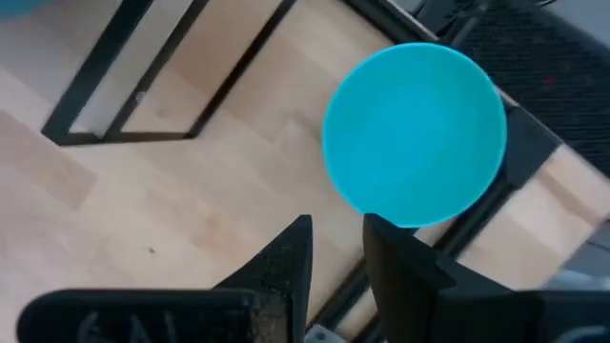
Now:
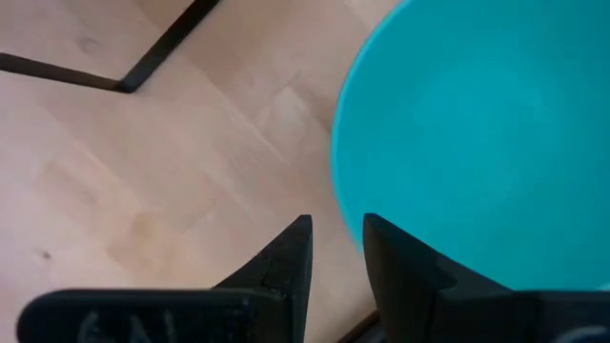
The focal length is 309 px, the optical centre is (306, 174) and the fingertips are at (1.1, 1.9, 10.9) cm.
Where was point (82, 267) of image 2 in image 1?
[176, 255]
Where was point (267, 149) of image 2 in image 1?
[285, 159]
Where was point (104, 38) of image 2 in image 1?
[173, 107]
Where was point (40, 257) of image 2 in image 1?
[148, 252]
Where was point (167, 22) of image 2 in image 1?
[212, 91]
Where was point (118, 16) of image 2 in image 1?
[181, 92]
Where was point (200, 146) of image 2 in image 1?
[243, 165]
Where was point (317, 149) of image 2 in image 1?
[316, 155]
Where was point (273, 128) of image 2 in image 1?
[286, 145]
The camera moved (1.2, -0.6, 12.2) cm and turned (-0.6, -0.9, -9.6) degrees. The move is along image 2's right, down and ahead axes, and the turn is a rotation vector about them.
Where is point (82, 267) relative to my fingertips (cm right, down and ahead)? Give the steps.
Same point in image 1: (176, 255)
Lens distortion: small
Corrected for the turn = (176, 255) rotated by (0.6, 0.9, 9.6) degrees = (171, 229)
Disparity in x = 171 − 82 = 89 px
Pixels from centre = 171 − 306 = -135 px
Depth = (focal length × move right − pixels from centre × move ahead) / disparity = (309 × 1.2 − (-135) × 12.2) / 89 = (370.8 − (-1647)) / 89 = 2017.8 / 89 = 22.7 cm
Right of the camera ≈ -16.7 cm
Down from the camera ≈ 6.9 cm
Offset = (right, down, depth) − fingertips = (-16.7, 6.9, 22.7) − (1.1, 1.9, 10.9) = (-17.8, 5.0, 11.8) cm
Between the fingers? no
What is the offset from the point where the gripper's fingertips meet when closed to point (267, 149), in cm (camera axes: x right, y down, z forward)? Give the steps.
Same point in image 1: (285, 159)
Lens distortion: small
Corrected for the turn = (285, 159) rotated by (0.6, 0.9, 9.6) degrees = (293, 153)
Disparity in x = 293 − 267 = 26 px
Pixels from centre = 293 − 306 = -13 px
Depth = (focal length × move right − pixels from centre × move ahead) / disparity = (309 × 1.2 − (-13) × 12.2) / 26 = (370.8 − (-158.6)) / 26 = 529.4 / 26 = 20.4 cm
Right of the camera = (x − centre x) × depth / focal length = (267 − 306) × 20.4 / 309 = -2.6 cm
Down from the camera = (y − centre y) × depth / focal length = (149 − 174) × 20.4 / 309 = -1.7 cm
Offset = (right, down, depth) − fingertips = (-2.6, -1.7, 20.4) − (1.1, 1.9, 10.9) = (-3.7, -3.6, 9.5) cm
Between the fingers? no
